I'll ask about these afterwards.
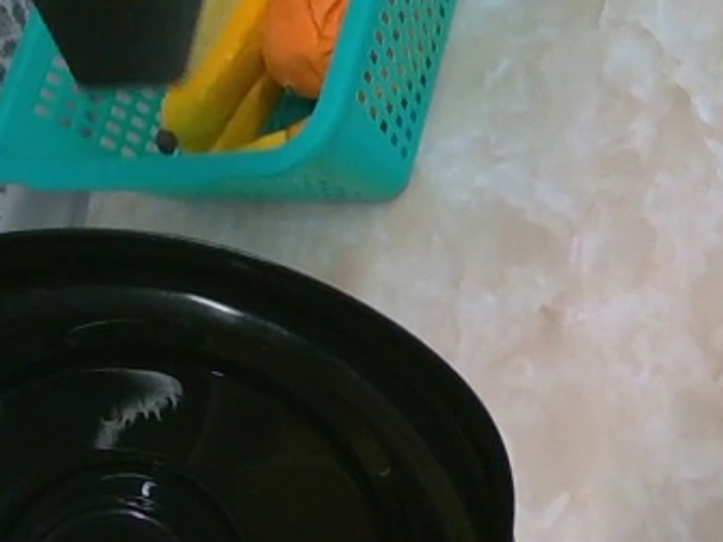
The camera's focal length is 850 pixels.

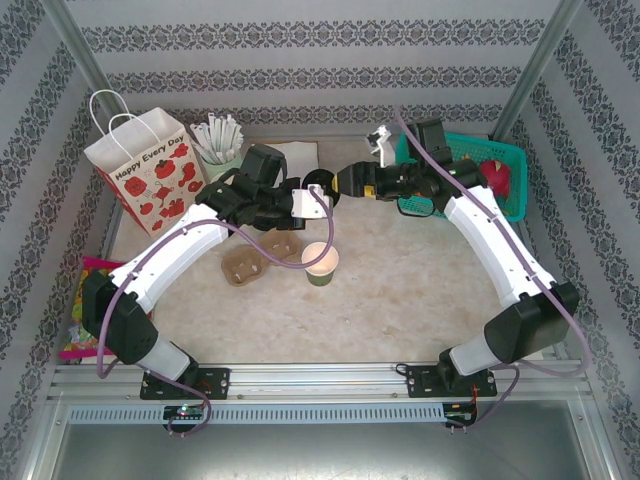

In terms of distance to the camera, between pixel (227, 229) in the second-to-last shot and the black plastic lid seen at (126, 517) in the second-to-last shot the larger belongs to pixel (227, 229) in the second-to-last shot.
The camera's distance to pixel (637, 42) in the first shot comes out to 40.5 centimeters.
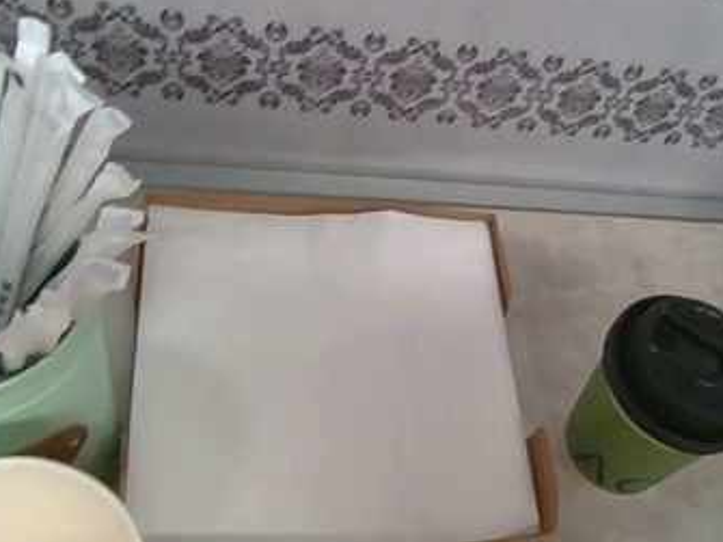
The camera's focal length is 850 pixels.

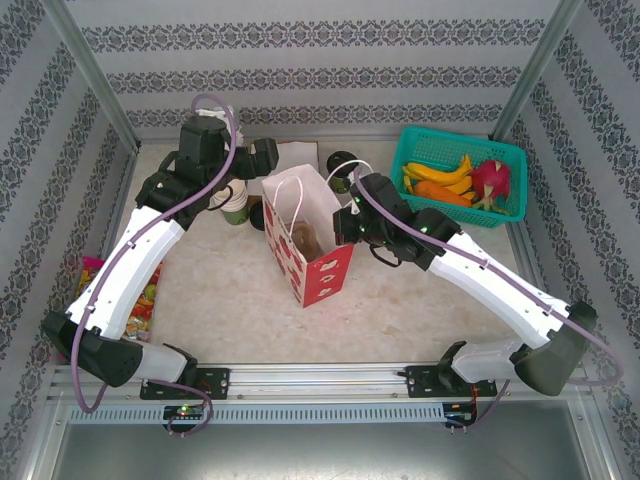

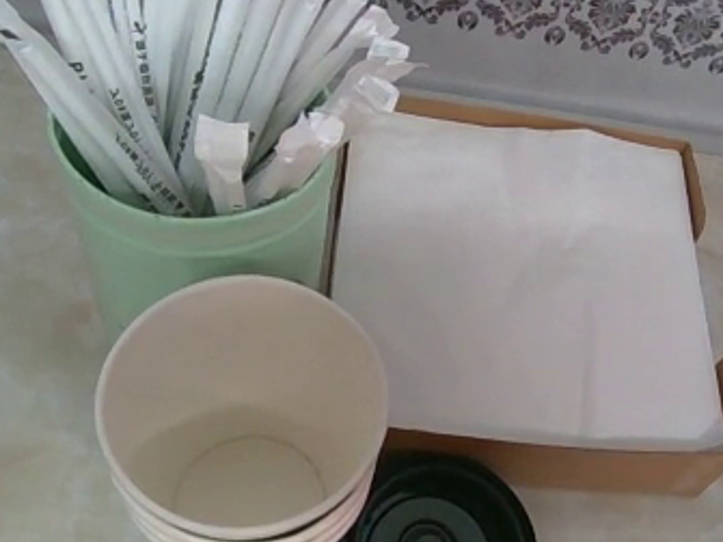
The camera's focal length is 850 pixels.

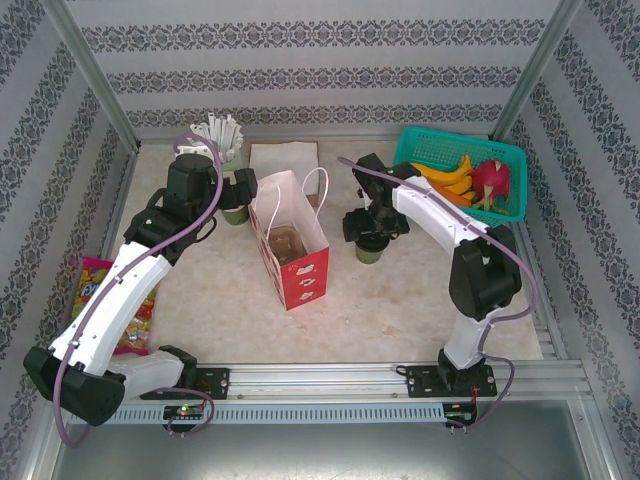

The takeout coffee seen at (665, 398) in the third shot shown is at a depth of 39.1 centimeters.
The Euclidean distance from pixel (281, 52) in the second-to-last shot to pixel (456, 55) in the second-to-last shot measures 27.3 centimeters.
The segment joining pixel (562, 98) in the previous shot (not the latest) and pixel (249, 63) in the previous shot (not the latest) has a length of 32.0 centimeters.
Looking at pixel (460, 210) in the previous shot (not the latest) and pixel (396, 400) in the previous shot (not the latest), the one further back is pixel (460, 210) in the previous shot (not the latest).
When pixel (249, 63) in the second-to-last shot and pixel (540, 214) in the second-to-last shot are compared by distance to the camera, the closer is pixel (249, 63) in the second-to-last shot.
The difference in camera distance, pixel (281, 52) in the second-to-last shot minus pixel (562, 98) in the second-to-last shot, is -26.9 centimeters.
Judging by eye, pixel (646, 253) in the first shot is 36.2 centimeters from the camera.
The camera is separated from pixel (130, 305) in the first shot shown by 9.6 centimeters.
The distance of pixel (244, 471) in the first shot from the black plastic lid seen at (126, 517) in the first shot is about 1.5 centimeters.
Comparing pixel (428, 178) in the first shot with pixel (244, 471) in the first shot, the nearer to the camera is pixel (244, 471) in the first shot.
